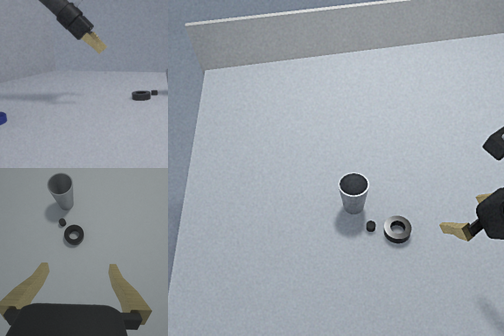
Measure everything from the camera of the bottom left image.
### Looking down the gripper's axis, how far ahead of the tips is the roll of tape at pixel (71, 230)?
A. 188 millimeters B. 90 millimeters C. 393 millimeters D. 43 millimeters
A

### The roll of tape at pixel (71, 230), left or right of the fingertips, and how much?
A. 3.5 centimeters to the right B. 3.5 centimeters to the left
B

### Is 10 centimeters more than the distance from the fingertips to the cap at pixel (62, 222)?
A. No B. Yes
A

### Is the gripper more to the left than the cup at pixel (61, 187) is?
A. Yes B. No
B

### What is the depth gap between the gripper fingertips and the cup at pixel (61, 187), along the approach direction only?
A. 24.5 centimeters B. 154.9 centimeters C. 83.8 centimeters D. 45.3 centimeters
A

